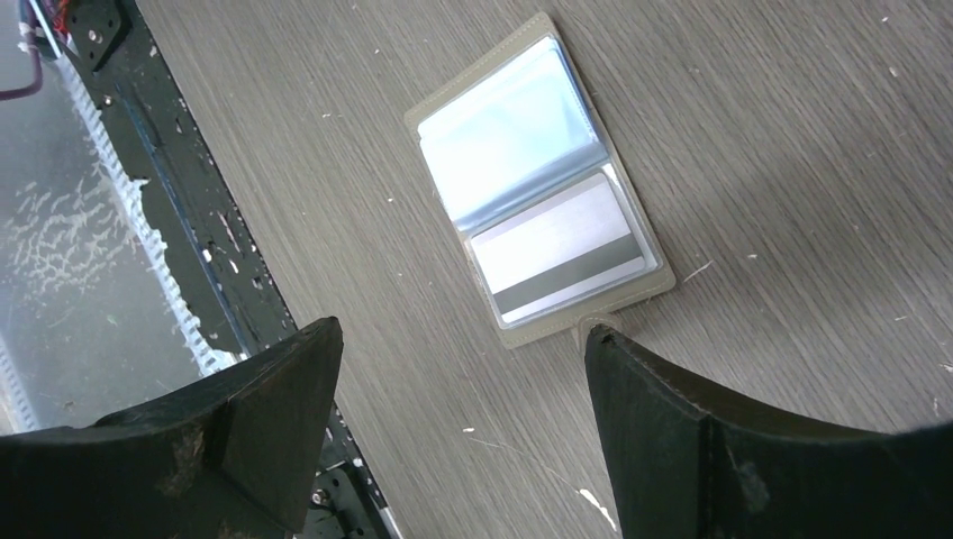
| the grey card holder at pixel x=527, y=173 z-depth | 0.263 metres |
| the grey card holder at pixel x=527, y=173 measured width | 0.099 metres |
